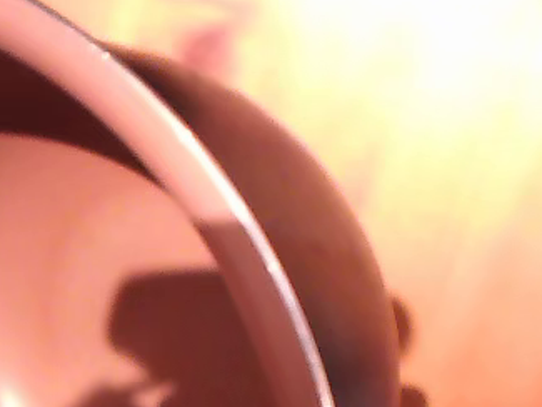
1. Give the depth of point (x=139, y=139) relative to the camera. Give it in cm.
10.3 centimeters
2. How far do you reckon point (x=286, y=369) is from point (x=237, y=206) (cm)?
2.4 centimeters
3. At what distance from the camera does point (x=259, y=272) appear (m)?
0.101 meters
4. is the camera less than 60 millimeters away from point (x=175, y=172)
nope
